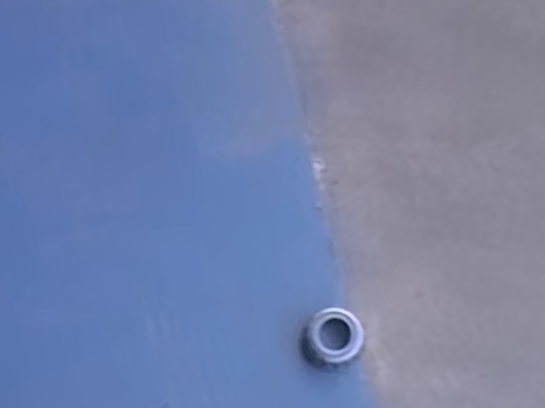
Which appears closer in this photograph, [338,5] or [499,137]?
[499,137]

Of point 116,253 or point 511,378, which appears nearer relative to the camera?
point 511,378

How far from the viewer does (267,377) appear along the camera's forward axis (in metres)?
0.622

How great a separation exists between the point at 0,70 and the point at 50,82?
6.6 centimetres

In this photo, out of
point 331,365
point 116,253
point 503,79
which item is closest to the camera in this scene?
point 331,365

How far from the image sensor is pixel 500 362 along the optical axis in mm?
625

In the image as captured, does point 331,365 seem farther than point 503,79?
No

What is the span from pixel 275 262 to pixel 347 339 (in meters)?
0.104

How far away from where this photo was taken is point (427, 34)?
2.616 feet

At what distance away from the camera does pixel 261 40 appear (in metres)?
0.789

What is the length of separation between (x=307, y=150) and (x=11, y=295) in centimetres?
32.1

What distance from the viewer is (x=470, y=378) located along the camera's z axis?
2.032 feet

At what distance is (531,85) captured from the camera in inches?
30.22

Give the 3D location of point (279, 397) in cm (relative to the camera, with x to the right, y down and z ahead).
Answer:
(0.6, 16.8, 61.5)

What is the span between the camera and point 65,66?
0.792 metres

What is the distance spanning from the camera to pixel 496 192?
705 mm

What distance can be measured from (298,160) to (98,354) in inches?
10.64

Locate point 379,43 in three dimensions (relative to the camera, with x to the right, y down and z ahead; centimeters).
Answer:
(12.1, -18.2, 79.4)

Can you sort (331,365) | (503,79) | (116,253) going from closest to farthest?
1. (331,365)
2. (116,253)
3. (503,79)

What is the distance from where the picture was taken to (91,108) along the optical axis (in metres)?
0.753

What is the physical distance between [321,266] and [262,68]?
238 millimetres

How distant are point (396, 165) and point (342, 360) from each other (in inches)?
8.42

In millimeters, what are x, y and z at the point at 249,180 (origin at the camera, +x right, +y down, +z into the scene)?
(-23, -23, 712)
